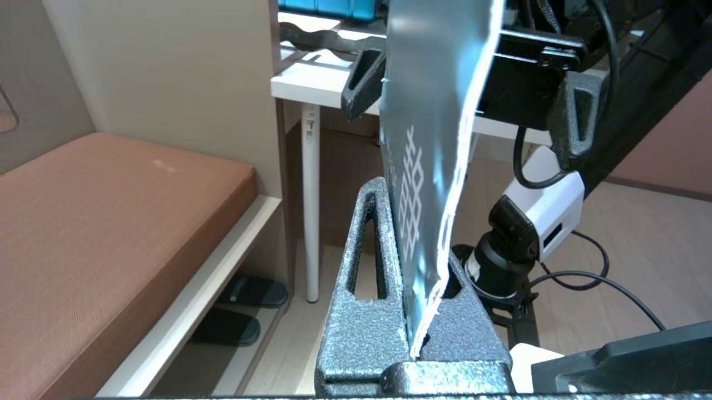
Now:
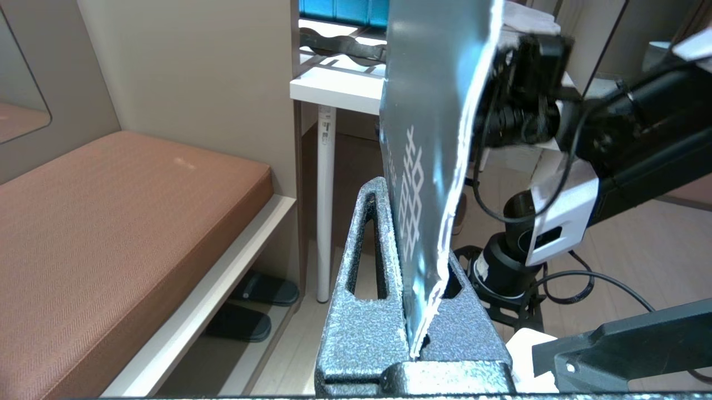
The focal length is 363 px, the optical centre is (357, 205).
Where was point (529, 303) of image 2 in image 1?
[522, 302]
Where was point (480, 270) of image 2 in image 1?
[471, 270]
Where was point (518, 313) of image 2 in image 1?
[511, 312]
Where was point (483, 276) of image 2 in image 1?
[474, 277]
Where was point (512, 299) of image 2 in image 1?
[504, 299]
